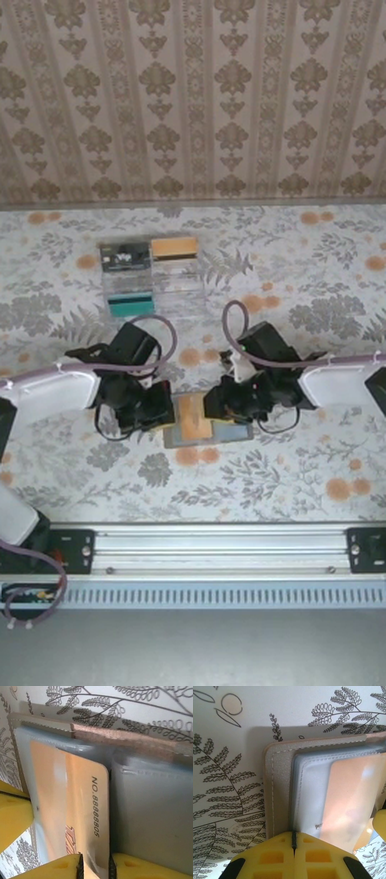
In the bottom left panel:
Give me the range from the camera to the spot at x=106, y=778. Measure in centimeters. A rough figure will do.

7

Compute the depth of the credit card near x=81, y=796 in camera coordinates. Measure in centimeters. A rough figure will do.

9

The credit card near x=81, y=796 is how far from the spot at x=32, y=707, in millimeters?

64

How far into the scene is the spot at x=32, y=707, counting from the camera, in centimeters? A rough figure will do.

12

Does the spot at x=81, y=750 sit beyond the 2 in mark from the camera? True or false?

true

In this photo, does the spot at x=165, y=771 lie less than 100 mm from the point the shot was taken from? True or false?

true

